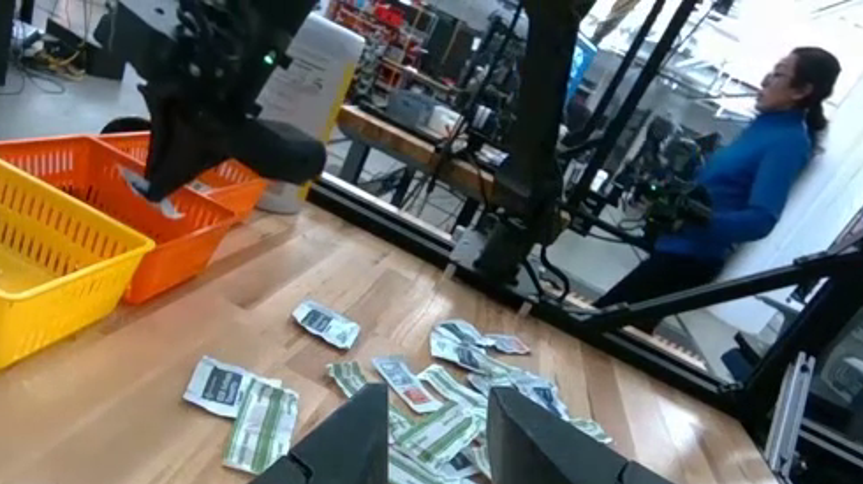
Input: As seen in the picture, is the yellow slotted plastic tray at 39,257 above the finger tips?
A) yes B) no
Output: A) yes
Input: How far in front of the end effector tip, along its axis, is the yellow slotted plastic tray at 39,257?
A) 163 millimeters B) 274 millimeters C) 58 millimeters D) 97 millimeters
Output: B) 274 millimeters
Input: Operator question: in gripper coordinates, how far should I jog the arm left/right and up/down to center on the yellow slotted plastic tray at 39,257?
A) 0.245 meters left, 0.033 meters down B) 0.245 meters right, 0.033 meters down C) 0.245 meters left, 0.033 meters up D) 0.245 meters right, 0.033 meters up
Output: A) 0.245 meters left, 0.033 meters down
